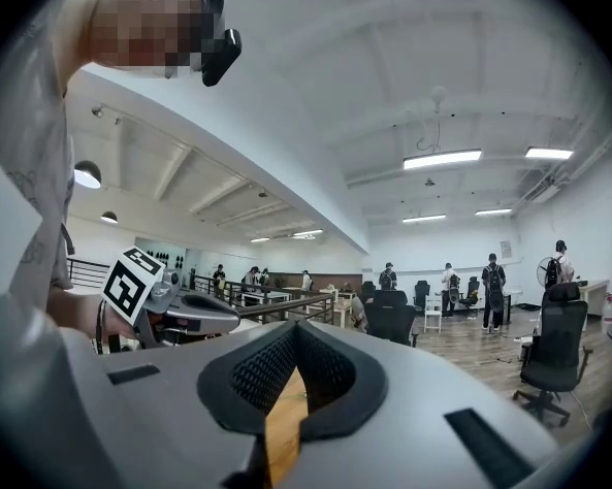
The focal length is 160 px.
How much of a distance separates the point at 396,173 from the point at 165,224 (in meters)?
7.944

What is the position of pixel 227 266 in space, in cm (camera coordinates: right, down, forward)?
(-331.8, 94.0, 612.1)

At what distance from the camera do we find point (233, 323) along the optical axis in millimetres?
198

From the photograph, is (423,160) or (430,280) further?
(430,280)

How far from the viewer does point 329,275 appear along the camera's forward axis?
19.177 ft

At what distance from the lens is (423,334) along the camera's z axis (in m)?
2.715

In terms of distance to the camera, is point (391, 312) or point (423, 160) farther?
point (423, 160)

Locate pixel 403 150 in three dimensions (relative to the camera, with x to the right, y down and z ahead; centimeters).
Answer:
(186.9, -180.6, 246.8)

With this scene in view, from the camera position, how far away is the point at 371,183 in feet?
11.058

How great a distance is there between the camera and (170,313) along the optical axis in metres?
0.138

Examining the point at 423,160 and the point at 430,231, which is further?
the point at 430,231

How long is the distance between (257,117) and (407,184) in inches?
142.56

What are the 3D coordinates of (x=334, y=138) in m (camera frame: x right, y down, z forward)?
(0.532, -1.905, 2.488)

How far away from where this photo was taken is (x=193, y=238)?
5930 mm

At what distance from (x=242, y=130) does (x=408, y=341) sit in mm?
2537

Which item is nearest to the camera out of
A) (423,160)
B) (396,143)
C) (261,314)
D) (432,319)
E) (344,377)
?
(344,377)

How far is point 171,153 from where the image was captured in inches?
104.04

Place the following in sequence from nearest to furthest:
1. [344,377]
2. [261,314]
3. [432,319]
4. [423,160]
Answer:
1. [344,377]
2. [261,314]
3. [423,160]
4. [432,319]

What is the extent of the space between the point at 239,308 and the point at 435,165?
13.547ft

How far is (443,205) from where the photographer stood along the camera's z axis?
12.719ft

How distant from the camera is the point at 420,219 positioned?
148.37 inches

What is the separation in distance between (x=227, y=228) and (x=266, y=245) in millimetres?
2056

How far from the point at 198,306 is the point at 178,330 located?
0.047m
